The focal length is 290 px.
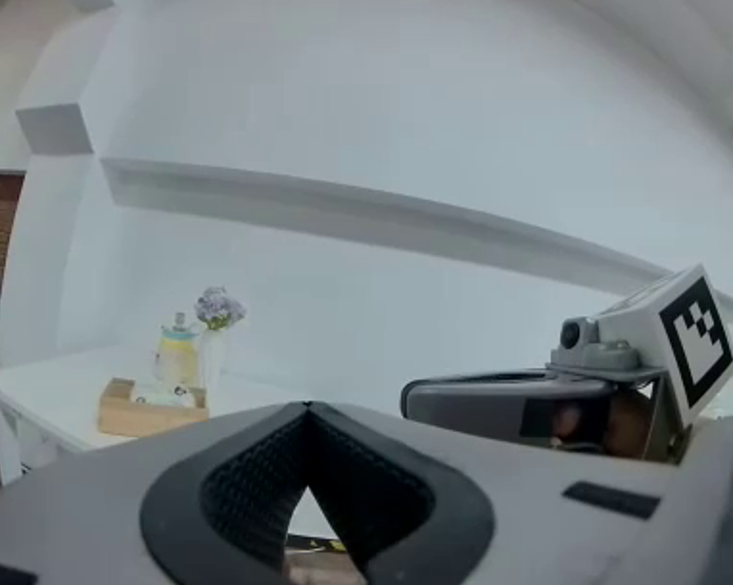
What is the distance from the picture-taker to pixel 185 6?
2.470 ft

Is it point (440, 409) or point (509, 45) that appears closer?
point (440, 409)

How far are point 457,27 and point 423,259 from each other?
1.032 metres

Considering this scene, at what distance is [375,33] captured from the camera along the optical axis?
0.900 m

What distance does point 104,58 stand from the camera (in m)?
0.562

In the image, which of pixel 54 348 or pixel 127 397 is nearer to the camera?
pixel 127 397

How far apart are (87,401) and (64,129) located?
97.0 centimetres

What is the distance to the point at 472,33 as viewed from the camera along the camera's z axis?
978mm

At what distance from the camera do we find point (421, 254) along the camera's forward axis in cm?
108.8

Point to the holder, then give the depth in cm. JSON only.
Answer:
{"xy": [142, 413], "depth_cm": 45.2}

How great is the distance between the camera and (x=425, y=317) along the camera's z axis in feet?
3.584

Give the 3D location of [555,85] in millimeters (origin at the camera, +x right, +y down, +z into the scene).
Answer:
(900, -894, 1047)

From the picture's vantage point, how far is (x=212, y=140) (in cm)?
79.5

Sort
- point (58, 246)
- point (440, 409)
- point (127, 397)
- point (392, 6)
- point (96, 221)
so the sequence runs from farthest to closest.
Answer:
point (392, 6) → point (96, 221) → point (58, 246) → point (127, 397) → point (440, 409)

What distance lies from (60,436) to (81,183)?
34.60 inches

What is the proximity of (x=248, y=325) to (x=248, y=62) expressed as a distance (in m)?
0.991

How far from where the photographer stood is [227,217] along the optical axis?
37.72 inches

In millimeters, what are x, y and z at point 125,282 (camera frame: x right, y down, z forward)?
(-926, -20, 884)
